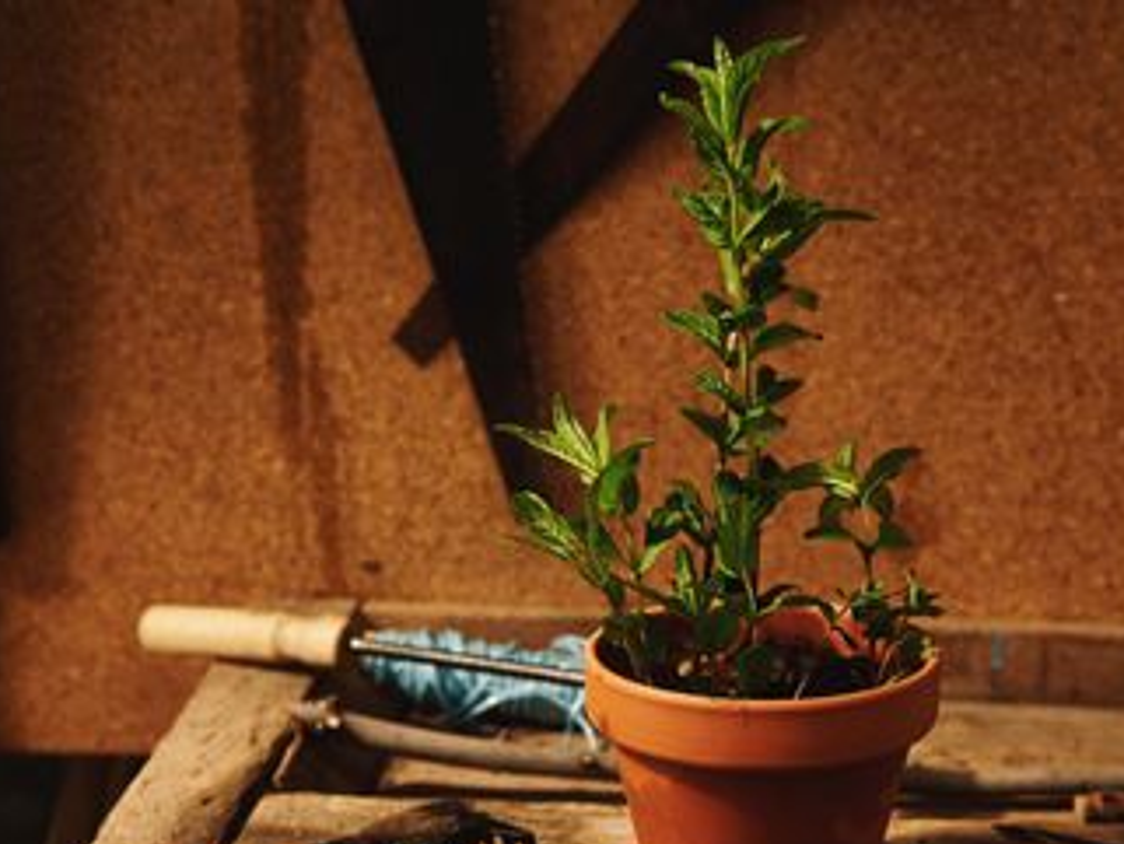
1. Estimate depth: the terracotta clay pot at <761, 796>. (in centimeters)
67.0 centimeters
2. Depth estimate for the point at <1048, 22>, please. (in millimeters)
944 millimeters
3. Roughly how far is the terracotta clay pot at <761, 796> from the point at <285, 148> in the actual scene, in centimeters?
50.0 centimeters
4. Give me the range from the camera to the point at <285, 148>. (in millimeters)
1004 millimeters
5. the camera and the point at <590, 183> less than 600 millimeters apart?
no
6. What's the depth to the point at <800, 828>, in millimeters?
676 millimeters
